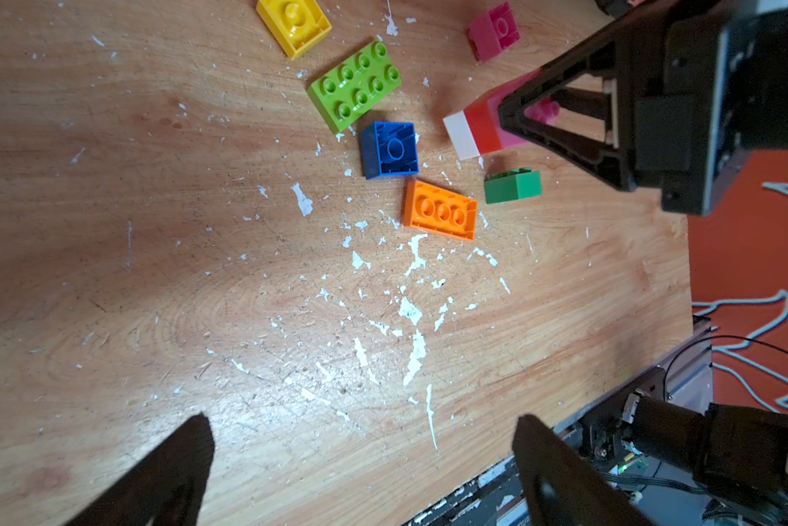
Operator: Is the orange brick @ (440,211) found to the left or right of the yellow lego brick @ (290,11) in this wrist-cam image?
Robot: Right.
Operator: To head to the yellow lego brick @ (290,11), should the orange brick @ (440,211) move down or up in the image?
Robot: Up.
